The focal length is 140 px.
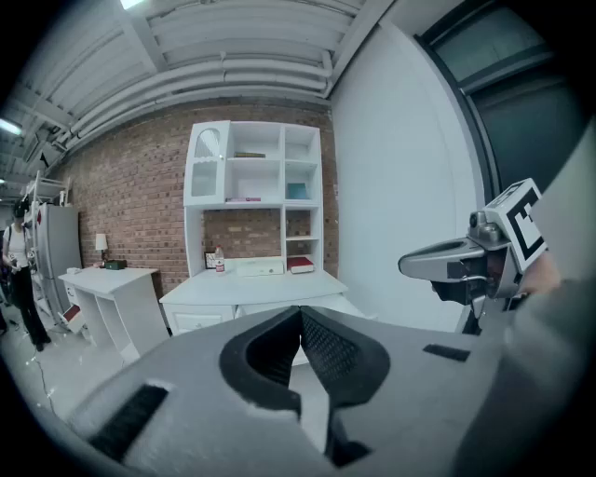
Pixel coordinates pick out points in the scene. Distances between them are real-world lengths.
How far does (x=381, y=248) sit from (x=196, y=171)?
1412mm

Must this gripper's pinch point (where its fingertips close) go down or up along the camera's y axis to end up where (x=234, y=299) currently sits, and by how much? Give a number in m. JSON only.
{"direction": "down", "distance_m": 0.248}

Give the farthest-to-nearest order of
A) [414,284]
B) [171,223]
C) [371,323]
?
[171,223]
[414,284]
[371,323]

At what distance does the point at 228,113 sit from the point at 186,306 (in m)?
1.725

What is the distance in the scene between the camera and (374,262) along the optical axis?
3.211 feet

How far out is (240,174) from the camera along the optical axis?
110.1 centimetres

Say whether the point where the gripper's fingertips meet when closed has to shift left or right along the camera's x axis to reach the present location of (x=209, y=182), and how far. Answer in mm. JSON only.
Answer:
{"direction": "left", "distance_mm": 620}

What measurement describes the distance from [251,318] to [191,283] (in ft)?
3.155

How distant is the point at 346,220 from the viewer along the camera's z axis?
4.262ft

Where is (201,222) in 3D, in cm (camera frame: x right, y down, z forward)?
(-86.5, -13.7, 111.4)

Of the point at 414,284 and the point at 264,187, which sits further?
the point at 264,187

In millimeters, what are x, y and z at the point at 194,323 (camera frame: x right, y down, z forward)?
(-531, 442, 554)

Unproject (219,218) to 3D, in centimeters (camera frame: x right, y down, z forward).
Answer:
(-70.1, -16.9, 115.0)

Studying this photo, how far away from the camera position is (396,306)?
2.533 ft

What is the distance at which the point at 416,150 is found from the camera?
57.9cm

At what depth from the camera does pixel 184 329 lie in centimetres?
54.2

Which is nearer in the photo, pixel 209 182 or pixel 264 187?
pixel 209 182

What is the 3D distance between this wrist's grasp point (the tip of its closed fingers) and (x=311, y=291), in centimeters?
66.1

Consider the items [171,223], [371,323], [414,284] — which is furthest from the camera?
[171,223]

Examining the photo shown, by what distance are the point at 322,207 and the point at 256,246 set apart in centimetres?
67.7

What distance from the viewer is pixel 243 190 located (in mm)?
1122

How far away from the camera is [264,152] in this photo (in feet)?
3.734

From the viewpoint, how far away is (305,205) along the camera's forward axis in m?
1.011

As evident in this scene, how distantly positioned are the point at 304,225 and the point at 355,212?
476 millimetres

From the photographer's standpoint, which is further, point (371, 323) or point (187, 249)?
point (187, 249)

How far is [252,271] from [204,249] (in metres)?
0.584

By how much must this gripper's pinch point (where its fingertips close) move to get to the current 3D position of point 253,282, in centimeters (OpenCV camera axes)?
(-28.4, 22.9, 72.0)
